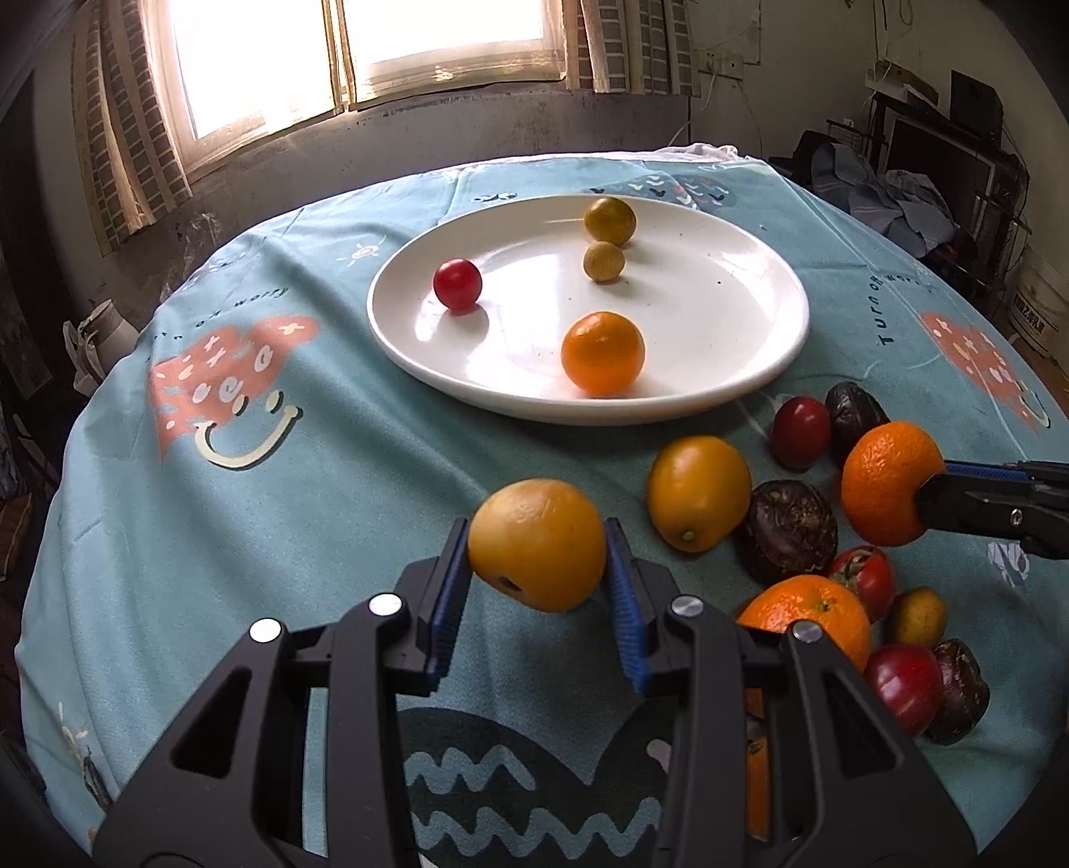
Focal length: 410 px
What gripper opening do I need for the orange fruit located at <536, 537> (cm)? roughly 3.7 cm
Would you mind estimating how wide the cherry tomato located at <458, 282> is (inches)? 1.1 in, roughly.
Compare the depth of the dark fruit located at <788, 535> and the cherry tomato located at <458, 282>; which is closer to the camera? I'd say the dark fruit.
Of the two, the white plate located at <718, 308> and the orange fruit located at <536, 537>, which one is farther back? That's the white plate.
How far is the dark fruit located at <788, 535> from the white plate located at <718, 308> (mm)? About 155 mm apart.
